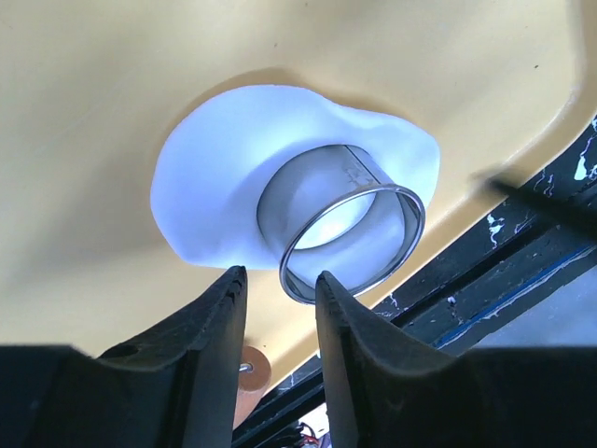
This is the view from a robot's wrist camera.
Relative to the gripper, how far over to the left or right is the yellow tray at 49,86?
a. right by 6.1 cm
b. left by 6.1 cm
b.
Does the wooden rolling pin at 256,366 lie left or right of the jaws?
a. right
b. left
b.
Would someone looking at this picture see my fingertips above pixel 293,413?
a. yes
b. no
a.
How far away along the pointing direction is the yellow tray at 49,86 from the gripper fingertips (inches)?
0.6 in.
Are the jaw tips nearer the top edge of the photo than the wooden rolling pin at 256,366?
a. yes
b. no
a.
